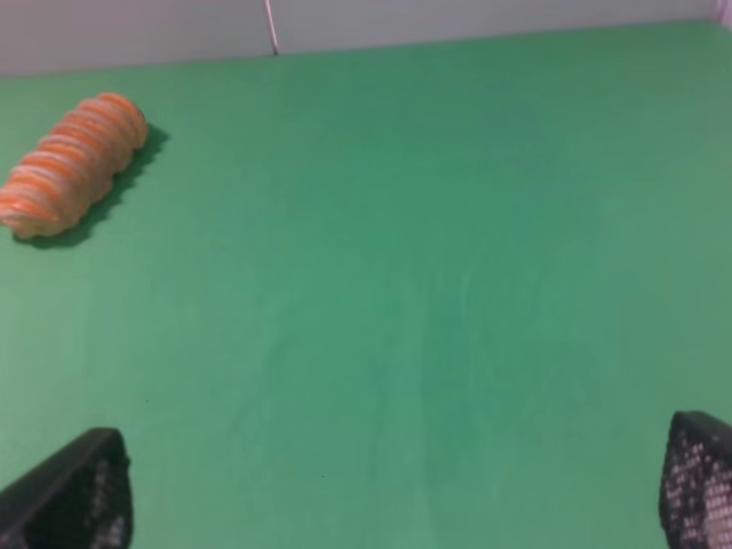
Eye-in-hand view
For this photo, is the point at (x=573, y=280) or the point at (x=207, y=60) closer to the camera?

The point at (x=573, y=280)

What is the distance between the camera and the point at (x=141, y=528)?

0.356 meters

Tell me the distance from the camera to the point at (x=438, y=243).

0.480 meters

Which one's further back, the point at (x=152, y=50) or the point at (x=426, y=468)?

The point at (x=152, y=50)

